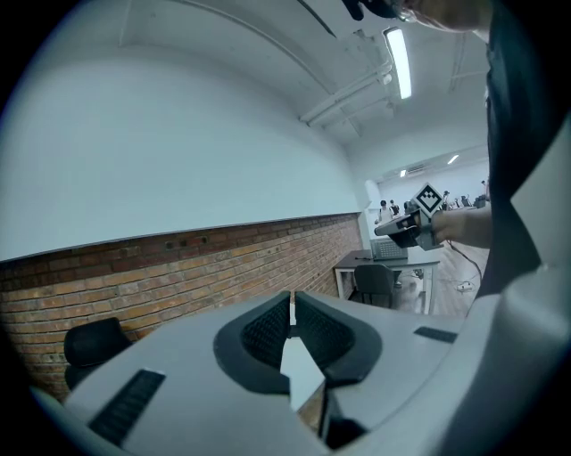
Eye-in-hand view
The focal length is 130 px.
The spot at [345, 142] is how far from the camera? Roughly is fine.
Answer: 2.8 m
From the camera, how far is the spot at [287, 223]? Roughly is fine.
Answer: 1.2 m
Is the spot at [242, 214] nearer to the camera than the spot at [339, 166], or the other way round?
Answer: The spot at [242, 214]
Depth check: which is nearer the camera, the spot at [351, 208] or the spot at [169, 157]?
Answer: The spot at [169, 157]
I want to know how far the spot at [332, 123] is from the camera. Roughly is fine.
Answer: 2.0 m
